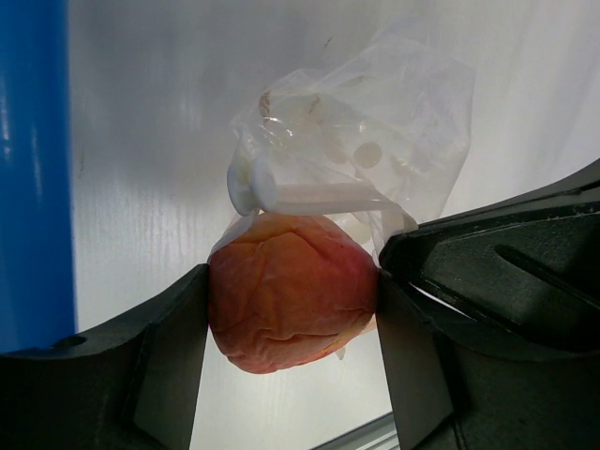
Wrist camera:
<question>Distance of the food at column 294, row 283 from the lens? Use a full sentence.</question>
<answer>The camera's distance to the food at column 294, row 283 comes out to 11.7 centimetres.</answer>
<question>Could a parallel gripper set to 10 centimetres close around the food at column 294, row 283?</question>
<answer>yes</answer>
